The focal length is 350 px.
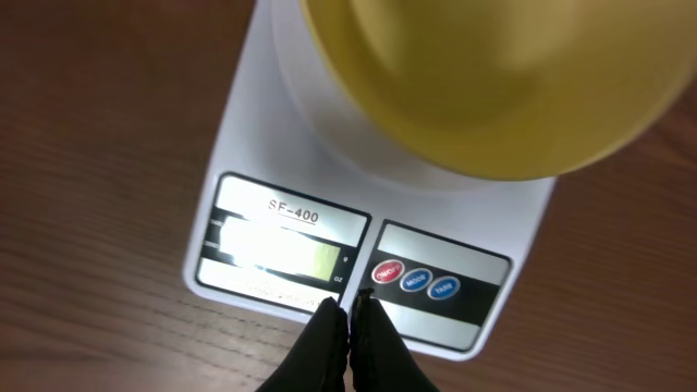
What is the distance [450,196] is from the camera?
0.159 m

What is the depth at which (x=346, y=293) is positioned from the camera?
0.166 m

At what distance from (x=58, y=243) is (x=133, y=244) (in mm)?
33

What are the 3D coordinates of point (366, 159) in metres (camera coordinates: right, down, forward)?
(0.006, -0.015, 0.145)

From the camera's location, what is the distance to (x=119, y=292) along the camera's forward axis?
0.170 m

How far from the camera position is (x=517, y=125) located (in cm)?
12.4

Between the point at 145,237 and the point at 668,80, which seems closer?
the point at 668,80

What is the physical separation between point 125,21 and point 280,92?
0.080 metres

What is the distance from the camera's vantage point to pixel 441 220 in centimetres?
16.1

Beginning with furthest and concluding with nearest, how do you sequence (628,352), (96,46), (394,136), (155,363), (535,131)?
(628,352) > (155,363) > (96,46) > (535,131) > (394,136)

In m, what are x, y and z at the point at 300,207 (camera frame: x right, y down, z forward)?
(-0.023, 0.005, 0.154)

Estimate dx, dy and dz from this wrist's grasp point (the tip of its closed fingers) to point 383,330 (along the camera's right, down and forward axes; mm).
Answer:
(8, -6, -21)

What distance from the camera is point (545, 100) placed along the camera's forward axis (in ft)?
0.411

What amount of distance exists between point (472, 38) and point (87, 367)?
0.760 feet

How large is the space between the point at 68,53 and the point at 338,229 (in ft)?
0.469

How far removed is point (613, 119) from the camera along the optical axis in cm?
10.4

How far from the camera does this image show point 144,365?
17.6 cm

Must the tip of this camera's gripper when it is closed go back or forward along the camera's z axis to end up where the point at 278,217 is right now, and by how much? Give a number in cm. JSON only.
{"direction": "forward", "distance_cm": 5.9}

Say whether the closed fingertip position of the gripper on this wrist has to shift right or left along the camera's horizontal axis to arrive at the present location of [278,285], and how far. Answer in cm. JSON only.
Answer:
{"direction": "left", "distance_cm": 3.3}

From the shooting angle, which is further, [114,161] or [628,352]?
[628,352]

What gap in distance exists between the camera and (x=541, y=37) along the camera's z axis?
0.132 m

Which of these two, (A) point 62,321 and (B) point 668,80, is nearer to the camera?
(B) point 668,80

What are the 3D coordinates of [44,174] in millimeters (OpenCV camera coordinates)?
(-141, -10, 160)

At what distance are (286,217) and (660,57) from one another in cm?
13.9

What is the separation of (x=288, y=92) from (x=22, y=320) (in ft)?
0.549

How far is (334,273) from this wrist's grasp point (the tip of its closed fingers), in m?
0.069

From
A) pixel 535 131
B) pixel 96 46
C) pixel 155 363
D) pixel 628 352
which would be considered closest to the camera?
pixel 535 131
